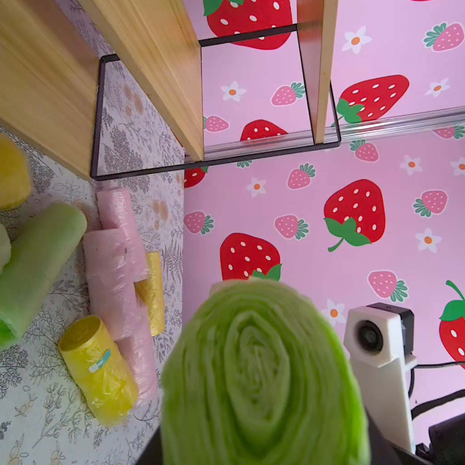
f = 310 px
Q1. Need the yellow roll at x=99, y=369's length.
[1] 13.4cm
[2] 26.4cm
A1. [1] 13.4cm

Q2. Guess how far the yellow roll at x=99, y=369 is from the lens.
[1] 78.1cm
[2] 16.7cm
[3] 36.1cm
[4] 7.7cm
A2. [3] 36.1cm

